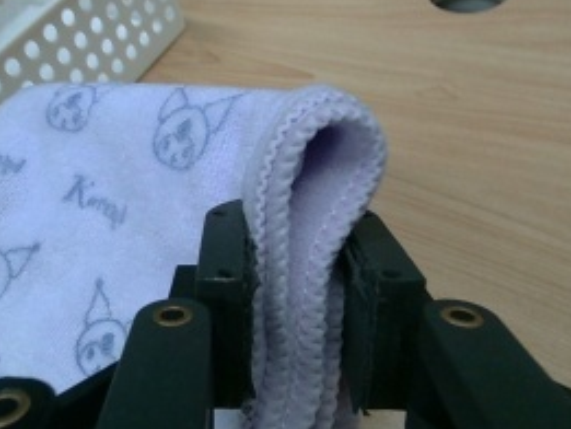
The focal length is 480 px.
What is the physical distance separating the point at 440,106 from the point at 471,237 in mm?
83

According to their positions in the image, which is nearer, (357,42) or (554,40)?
(554,40)

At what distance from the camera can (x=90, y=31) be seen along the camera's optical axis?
0.272m

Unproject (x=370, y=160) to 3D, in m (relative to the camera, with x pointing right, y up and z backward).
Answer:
(0.016, 0.010, -0.094)

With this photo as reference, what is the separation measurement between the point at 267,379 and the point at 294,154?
0.142 ft

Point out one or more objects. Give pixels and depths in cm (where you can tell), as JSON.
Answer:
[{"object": "towel", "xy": [55, 233]}, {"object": "table", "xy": [550, 167], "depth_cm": 22.7}]

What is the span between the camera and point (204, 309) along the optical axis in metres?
0.071

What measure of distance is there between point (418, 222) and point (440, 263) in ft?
0.075

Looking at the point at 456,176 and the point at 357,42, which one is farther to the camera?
the point at 357,42

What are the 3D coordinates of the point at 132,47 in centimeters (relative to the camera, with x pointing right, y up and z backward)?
(-10.2, 11.1, -30.7)

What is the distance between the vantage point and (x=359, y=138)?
0.305 feet

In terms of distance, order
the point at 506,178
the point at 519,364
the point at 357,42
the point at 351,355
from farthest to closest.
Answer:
1. the point at 357,42
2. the point at 506,178
3. the point at 351,355
4. the point at 519,364

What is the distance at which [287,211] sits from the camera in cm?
9.1

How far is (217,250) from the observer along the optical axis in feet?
0.269

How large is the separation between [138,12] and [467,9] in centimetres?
20.9

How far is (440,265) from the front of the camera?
0.208 metres

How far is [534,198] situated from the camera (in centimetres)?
21.8

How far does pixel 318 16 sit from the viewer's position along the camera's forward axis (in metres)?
0.330
